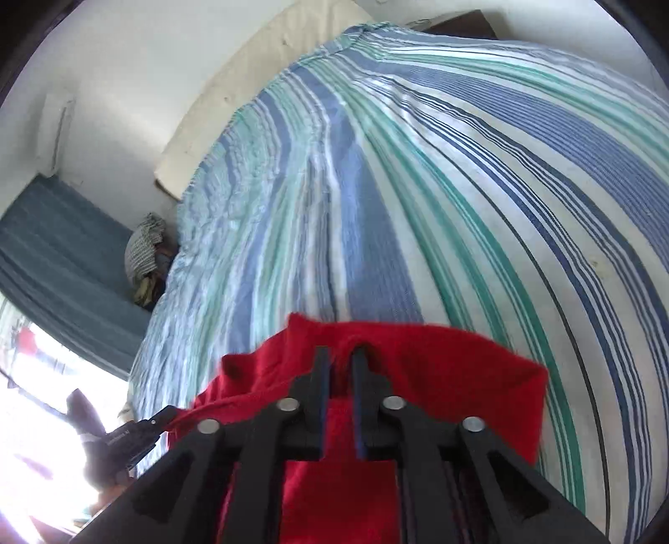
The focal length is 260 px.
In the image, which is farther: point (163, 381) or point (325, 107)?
point (325, 107)

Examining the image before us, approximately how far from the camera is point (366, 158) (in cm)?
30.5

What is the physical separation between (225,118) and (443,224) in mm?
1381

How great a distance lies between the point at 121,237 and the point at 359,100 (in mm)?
2445

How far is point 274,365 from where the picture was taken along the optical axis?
21.9 centimetres

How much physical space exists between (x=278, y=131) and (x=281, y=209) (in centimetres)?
60.0

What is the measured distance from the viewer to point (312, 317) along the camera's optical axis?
225 millimetres

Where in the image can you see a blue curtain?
(63, 260)

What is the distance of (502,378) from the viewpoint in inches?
3.85

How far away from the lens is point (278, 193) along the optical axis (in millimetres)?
512

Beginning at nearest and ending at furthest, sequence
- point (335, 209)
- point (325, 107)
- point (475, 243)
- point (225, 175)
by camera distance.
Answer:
point (475, 243)
point (335, 209)
point (325, 107)
point (225, 175)

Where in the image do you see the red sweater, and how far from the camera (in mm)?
[460, 377], 111 mm

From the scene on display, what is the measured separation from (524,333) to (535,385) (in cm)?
3.0

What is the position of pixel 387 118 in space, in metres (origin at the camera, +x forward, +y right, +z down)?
(0.328, 0.078, -0.255)

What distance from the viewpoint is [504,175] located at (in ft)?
0.476

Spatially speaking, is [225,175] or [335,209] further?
[225,175]

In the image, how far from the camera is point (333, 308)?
0.214 meters

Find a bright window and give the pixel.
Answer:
(38, 419)

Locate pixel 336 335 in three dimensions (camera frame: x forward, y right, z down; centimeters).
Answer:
(18.0, 0.0, 3.6)

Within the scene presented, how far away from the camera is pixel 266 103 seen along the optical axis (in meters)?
0.911
